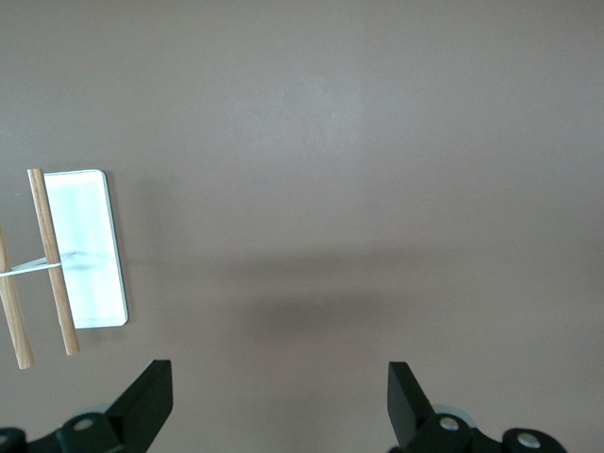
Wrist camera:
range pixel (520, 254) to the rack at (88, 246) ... 649 millimeters
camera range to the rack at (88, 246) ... 554 millimeters
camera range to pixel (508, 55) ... 492 millimeters
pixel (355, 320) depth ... 561 millimeters
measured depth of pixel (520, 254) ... 536 millimeters
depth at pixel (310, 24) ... 494 millimeters
